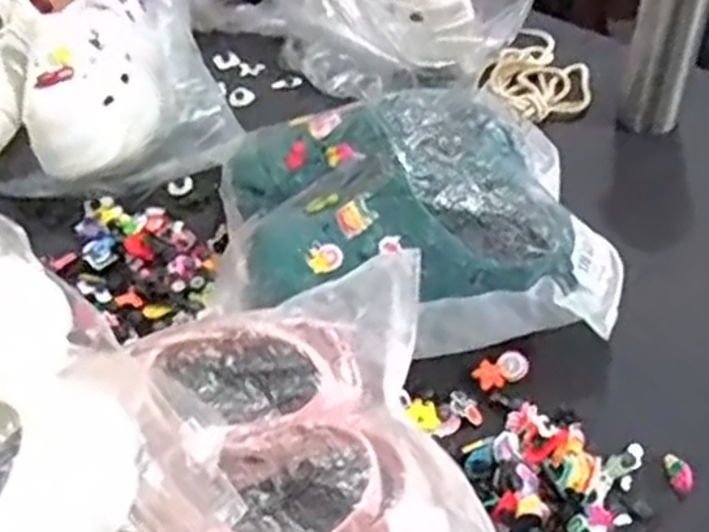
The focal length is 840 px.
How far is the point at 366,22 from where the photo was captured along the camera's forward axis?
888 millimetres

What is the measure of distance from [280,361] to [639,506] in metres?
0.269

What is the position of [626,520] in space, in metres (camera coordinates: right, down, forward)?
(0.184, 0.172, 0.565)

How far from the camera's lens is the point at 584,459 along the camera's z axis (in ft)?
1.946

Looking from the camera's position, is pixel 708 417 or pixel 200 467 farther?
pixel 708 417

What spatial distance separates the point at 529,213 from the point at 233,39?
1.563ft

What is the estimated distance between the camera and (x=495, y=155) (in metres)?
0.689

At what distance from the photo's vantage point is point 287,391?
0.533 metres

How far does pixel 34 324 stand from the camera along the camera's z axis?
1.798 ft

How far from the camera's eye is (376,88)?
34.86 inches

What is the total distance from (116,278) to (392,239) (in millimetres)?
258

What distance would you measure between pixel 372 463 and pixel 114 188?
17.34 inches

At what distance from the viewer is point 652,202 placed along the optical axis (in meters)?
0.888

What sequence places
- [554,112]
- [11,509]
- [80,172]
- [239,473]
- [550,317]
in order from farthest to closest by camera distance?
[554,112] → [80,172] → [550,317] → [239,473] → [11,509]

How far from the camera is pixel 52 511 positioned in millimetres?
452

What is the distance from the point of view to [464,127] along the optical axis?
2.280 ft

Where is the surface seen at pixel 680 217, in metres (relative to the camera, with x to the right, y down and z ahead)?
(0.347, -0.052, 0.886)

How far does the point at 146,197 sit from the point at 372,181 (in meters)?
0.273

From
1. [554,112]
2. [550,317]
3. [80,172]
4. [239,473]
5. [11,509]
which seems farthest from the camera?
[554,112]

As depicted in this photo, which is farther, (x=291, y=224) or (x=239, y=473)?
(x=291, y=224)

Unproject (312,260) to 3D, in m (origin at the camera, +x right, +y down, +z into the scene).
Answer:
(-0.032, -0.005, 0.649)

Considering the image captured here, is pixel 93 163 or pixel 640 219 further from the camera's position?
pixel 640 219

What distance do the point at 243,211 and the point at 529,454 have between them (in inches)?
12.37
